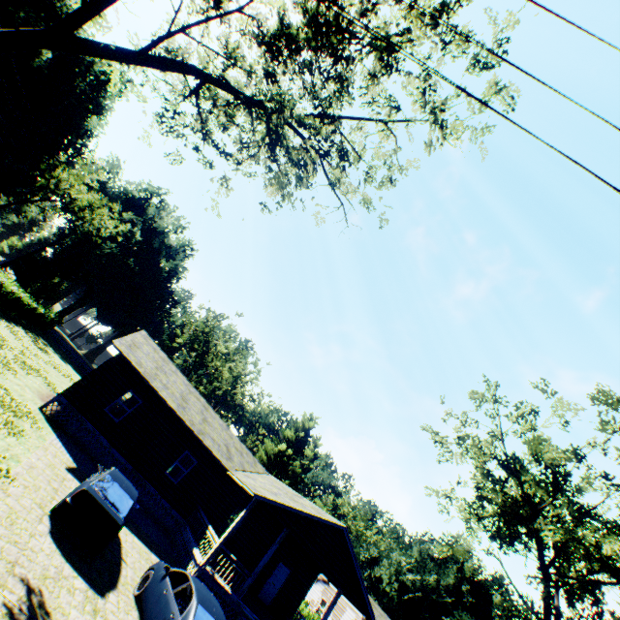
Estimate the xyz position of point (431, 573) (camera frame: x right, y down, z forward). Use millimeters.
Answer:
(18604, 40248, 47438)

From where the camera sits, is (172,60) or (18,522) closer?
(18,522)

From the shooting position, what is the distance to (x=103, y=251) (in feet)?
173

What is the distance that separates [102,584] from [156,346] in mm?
16526

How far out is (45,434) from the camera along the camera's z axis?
13805 mm

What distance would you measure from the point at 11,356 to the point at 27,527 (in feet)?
54.4

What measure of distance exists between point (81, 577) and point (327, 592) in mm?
35390

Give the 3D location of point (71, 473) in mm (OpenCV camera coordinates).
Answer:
(-9924, 6784, 12883)

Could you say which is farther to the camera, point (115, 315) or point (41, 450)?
point (115, 315)

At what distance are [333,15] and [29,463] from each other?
60.0ft

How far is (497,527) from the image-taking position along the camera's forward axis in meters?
20.7

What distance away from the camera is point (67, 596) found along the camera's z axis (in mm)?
7078

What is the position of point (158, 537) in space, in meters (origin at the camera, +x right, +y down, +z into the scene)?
(-7.88, 11.81, 16.11)

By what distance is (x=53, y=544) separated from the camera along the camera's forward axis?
8133mm

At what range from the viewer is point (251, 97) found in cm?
1365

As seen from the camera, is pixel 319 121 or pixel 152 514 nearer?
pixel 319 121

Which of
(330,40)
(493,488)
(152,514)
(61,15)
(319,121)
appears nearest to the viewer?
(330,40)

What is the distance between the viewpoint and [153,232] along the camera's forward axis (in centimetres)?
7288

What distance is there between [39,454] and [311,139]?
56.5ft

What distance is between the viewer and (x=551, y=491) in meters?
18.4

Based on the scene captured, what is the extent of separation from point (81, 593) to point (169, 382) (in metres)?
13.3

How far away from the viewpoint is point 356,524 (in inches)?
2707

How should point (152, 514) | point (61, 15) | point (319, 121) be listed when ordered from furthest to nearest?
point (61, 15) → point (152, 514) → point (319, 121)
